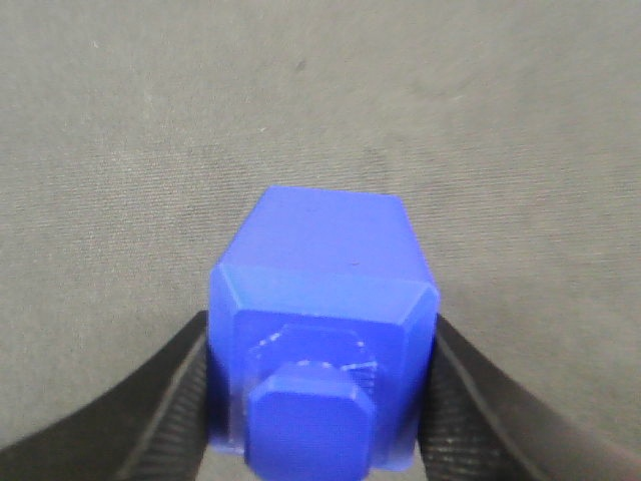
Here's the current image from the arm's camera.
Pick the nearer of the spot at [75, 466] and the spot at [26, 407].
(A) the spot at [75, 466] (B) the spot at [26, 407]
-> A
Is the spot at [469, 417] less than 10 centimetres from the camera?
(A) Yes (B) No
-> A
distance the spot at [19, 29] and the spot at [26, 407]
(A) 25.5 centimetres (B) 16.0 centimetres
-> A
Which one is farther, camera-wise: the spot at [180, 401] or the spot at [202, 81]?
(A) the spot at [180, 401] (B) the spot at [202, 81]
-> B
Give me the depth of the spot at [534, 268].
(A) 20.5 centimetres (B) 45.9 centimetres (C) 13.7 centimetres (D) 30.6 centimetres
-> D
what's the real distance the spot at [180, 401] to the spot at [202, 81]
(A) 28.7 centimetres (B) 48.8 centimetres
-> A
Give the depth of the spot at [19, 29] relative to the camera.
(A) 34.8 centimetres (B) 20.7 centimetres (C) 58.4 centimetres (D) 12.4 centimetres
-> A
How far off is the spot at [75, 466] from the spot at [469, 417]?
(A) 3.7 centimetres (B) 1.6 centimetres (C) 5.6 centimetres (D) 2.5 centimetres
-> C
